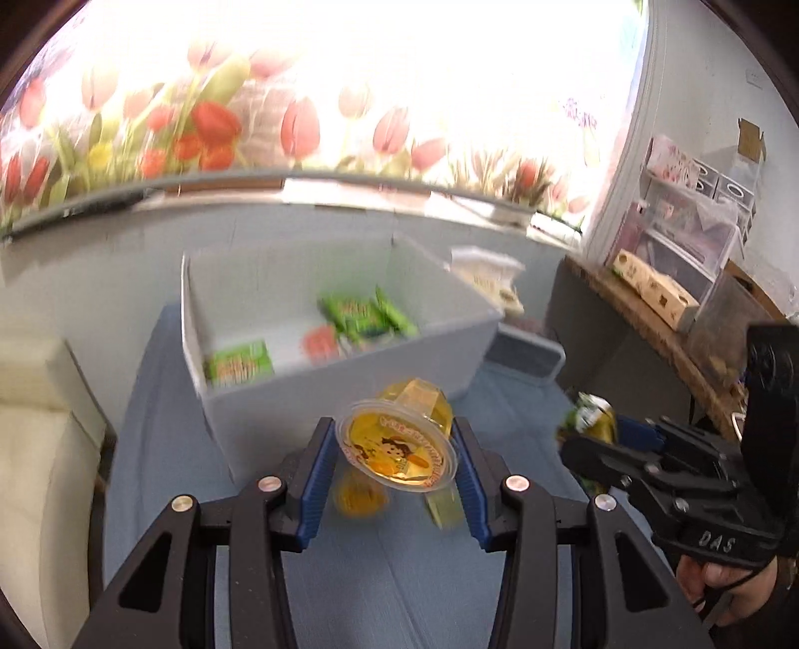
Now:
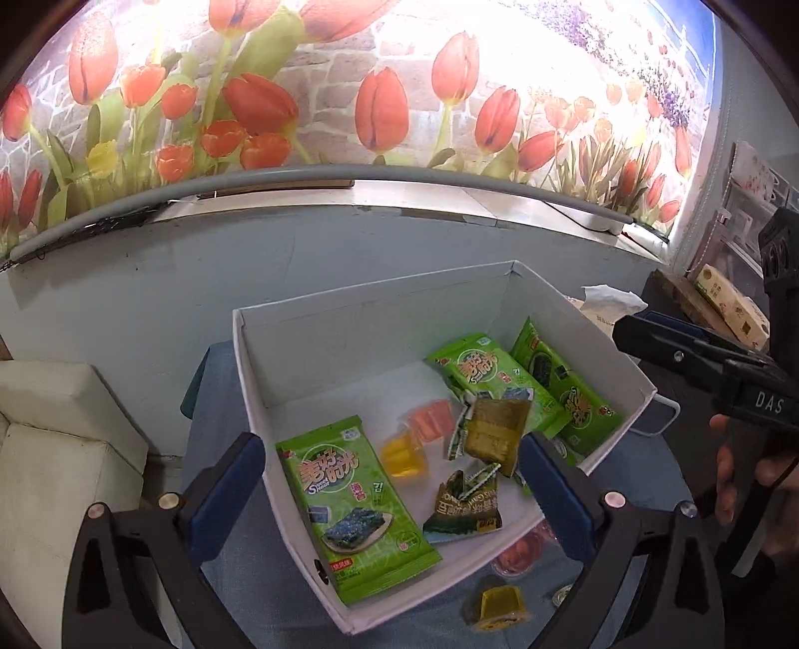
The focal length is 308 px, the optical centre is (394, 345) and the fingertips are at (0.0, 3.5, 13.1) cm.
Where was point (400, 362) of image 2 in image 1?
[301, 310]
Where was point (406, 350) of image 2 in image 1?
[305, 299]
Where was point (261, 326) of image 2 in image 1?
[200, 268]
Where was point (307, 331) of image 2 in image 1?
[231, 275]
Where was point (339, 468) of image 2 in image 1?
[244, 370]
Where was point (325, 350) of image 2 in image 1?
[243, 291]
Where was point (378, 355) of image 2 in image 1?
[283, 300]
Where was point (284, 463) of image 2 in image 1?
[206, 364]
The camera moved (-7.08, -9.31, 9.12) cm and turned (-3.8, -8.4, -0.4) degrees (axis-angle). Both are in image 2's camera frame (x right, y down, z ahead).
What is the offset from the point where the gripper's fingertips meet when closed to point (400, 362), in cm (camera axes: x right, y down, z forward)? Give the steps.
Same point in image 1: (301, 310)
Lens distortion: small
With the camera's turn undone = (301, 310) rotated by (3.8, 8.4, 0.4) degrees = (348, 290)
Shift in y = 290 - 362 = -72 px
Pixels from centre = 290 - 345 = -55 px
Depth = (focal length × move down - pixels from centre × move ahead) / shift = (308 × (-9.31) - (-55) × 9.12) / (-72) = (-2867.48 - (-501.6)) / (-72) = -2365.88 / (-72) = 32.9 cm
Right of the camera = (x - centre x) × depth / focal length = (400 - 394) × 32.9 / 308 = 0.6 cm
Down from the camera = (y - centre y) × depth / focal length = (362 - 345) × 32.9 / 308 = 1.8 cm
From the fingertips = (right, down, depth) - fingertips = (0.6, 1.8, 32.9) - (0.0, 3.5, 13.1) = (0.6, -1.7, 19.8) cm
Between the fingers? no
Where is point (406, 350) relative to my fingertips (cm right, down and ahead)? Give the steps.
Same point in image 1: (305, 299)
Lens distortion: small
With the camera's turn undone = (305, 299) rotated by (3.8, 8.4, 0.4) degrees = (352, 279)
Shift in y = 279 - 350 = -71 px
Pixels from centre = 279 - 345 = -66 px
Depth = (focal length × move down - pixels from centre × move ahead) / shift = (308 × (-9.31) - (-66) × 9.12) / (-71) = (-2867.48 - (-601.92)) / (-71) = -2265.56 / (-71) = 31.9 cm
Right of the camera = (x - centre x) × depth / focal length = (406 - 394) × 31.9 / 308 = 1.2 cm
Down from the camera = (y - centre y) × depth / focal length = (350 - 345) × 31.9 / 308 = 0.5 cm
From the fingertips = (right, down, depth) - fingertips = (1.2, 0.5, 31.9) - (0.0, 3.5, 13.1) = (1.2, -3.0, 18.8) cm
Between the fingers? no
